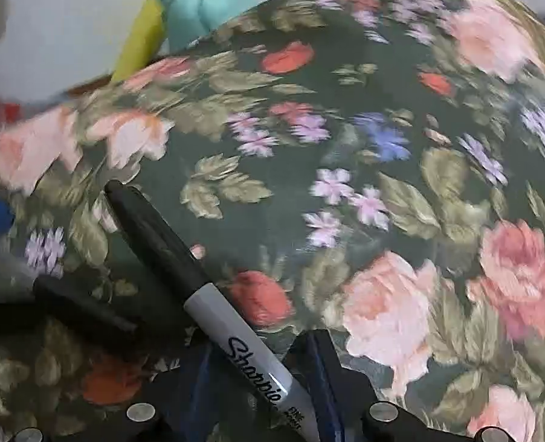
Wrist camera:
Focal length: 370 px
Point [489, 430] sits six centimetres from the camera.
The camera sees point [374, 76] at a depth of seventeen centimetres.
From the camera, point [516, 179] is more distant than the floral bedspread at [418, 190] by two centimetres.
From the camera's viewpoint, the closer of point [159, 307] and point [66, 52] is point [159, 307].
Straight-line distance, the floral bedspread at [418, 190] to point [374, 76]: seven centimetres.
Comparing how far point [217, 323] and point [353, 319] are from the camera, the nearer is point [217, 323].
